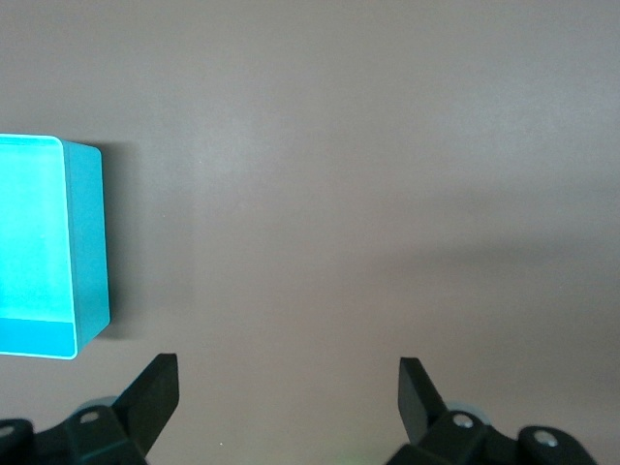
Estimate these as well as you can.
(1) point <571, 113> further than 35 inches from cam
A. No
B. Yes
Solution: A
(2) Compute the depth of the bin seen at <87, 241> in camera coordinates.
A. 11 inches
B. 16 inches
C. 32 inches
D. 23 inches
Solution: D
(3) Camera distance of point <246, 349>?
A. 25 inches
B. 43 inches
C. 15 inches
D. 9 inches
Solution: A
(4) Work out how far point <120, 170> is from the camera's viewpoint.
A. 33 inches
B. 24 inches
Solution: B
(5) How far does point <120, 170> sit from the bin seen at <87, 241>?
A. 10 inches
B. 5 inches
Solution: B
